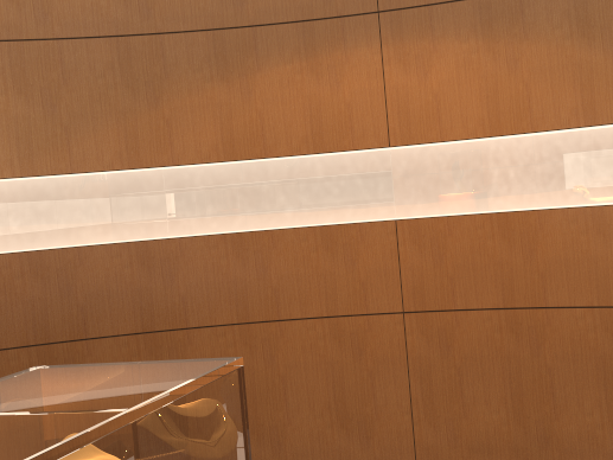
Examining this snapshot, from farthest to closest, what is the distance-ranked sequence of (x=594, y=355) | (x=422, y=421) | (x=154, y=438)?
(x=422, y=421) > (x=594, y=355) > (x=154, y=438)

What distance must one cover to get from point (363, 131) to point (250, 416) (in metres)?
1.73

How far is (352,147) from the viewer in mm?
5839

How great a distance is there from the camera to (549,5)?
5317 mm

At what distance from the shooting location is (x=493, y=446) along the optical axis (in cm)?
566

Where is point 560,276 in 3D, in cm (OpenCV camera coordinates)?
(132, 24, 540)

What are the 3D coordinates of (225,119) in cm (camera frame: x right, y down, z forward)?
(-45, -62, 595)

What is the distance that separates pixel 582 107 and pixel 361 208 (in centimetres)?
134

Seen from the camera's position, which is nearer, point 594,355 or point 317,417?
point 594,355

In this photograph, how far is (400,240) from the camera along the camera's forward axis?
19.0 feet

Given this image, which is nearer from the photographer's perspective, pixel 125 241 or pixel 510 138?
pixel 510 138

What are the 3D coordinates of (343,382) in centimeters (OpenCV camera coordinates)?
(21, 86, 592)

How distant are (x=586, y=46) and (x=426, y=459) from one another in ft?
7.85

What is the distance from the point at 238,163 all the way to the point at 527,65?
169 centimetres

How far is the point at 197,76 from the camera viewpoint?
5.94 m

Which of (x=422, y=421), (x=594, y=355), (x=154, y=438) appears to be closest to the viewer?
(x=154, y=438)

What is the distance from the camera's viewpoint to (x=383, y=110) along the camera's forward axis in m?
5.78

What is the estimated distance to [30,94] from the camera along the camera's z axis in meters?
5.83

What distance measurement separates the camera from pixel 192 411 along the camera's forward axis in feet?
7.92

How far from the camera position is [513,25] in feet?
17.8

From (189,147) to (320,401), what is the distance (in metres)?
1.61

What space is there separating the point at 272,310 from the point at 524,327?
55.9 inches

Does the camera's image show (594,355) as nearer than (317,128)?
Yes
